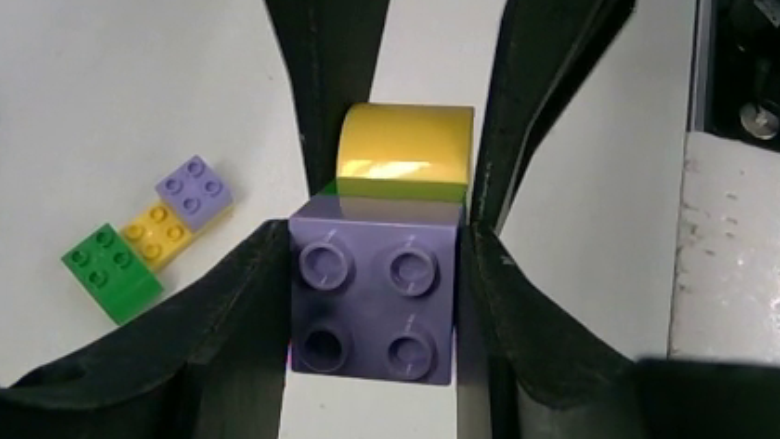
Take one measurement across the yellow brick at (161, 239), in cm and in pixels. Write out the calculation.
Real size ≈ 3.2 cm
Opposite edges: (141, 216), (176, 255)
Size in the image = √((176 - 141)² + (255 - 216)²) = 52 px
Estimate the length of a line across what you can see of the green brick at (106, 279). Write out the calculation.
Real size ≈ 3.0 cm
Opposite edges: (91, 293), (134, 255)
Size in the image = √((134 - 91)² + (293 - 255)²) = 57 px
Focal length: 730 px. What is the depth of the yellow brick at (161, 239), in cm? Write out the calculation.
Distance from the camera = focal length × real size / size in the image = 730 × 3.2 / 52 = 44.9 cm
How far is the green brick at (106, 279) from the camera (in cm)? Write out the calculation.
Distance from the camera = focal length × real size / size in the image = 730 × 3.0 / 57 = 38.4 cm
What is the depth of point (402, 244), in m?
0.131
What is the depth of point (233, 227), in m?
0.444
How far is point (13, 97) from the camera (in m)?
0.465
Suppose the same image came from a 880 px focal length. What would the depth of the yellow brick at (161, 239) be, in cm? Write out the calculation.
Distance from the camera = focal length × real size / size in the image = 880 × 3.2 / 52 = 54.2 cm
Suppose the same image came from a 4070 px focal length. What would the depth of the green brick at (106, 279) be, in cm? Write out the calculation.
Distance from the camera = focal length × real size / size in the image = 4070 × 3.0 / 57 = 214.2 cm
